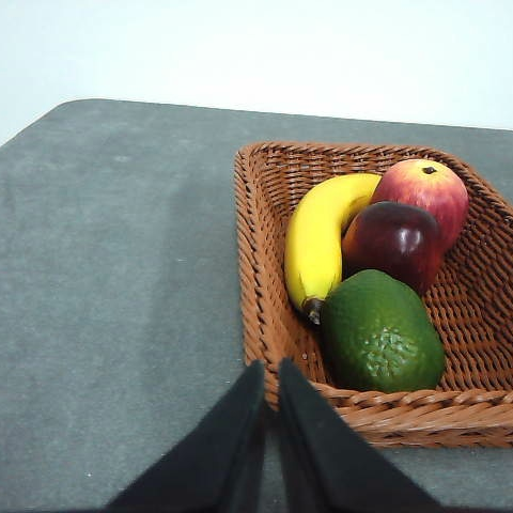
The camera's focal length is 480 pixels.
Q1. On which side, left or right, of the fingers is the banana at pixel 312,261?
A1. right

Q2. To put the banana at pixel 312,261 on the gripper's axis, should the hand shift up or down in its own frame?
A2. down

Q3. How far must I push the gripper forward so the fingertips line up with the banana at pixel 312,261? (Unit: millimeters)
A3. 175

